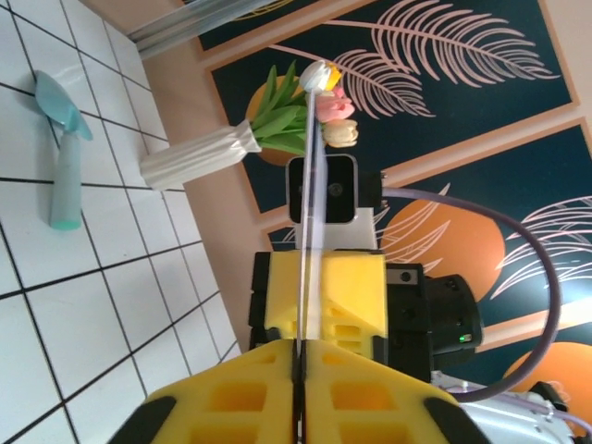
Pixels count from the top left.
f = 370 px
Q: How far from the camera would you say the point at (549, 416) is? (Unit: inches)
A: 13.9 in, roughly.
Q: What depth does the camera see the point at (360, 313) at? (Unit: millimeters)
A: 138 mm.
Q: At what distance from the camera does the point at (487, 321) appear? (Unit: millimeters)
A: Its depth is about 693 mm.
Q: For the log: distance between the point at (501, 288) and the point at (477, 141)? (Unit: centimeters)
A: roughly 28.1 cm
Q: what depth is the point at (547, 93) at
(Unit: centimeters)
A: Somewhere near 66.5 cm.
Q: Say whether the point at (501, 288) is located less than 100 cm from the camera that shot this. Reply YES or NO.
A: YES.
